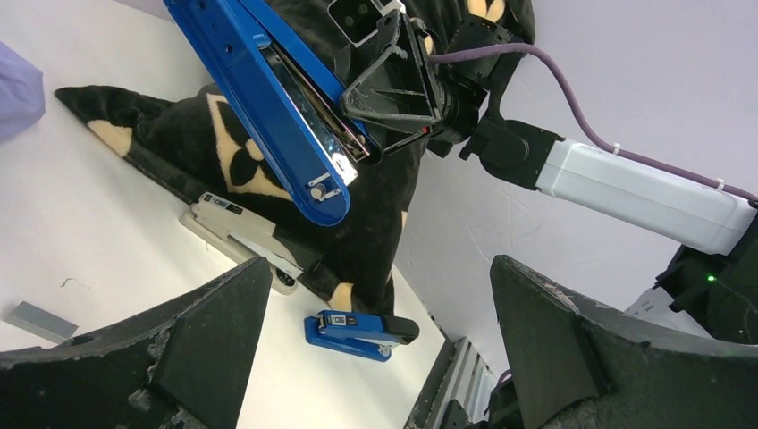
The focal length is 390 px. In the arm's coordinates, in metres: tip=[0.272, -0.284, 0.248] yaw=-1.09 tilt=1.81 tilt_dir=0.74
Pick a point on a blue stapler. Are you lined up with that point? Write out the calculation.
Blue stapler: pixel (364, 335)
Going straight down, the gripper lands: below the image
Gap right in the image ≈ 0.181 m
Gap up in the image ≈ 0.210 m
Image right, in the arm's axes = (cos(yaw), sin(yaw)) = (cos(-1.09), sin(-1.09)) = (0.462, -0.887)
Image up, in the arm's axes = (-sin(yaw), cos(yaw)) = (0.887, 0.462)
Move = gap right × image right + gap up × image up = 0.181 × (0.462, -0.887) + 0.210 × (0.887, 0.462) = (0.270, -0.064) m
Target = tip + move = (0.272, -0.284) + (0.270, -0.064) = (0.542, -0.348) m
Length of the move = √(0.270² + (-0.064)²) = 0.277 m
Lined up (within 0.02 m)? 0.277 ≥ 0.02, so no
